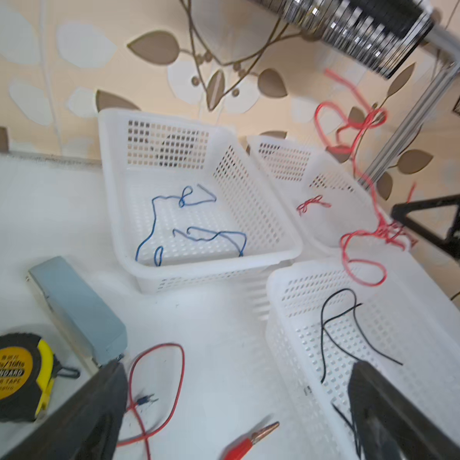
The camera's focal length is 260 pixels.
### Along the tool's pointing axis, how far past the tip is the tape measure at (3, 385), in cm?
Projected onto the approach axis, the distance from the fingertips to the tape measure at (3, 385) comes to 8.6cm.

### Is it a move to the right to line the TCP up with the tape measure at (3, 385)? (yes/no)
no

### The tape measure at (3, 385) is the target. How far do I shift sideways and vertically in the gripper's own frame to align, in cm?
To line the gripper up with the tape measure at (3, 385) in its own frame, it should move 20.6cm to the left and 12.8cm down.

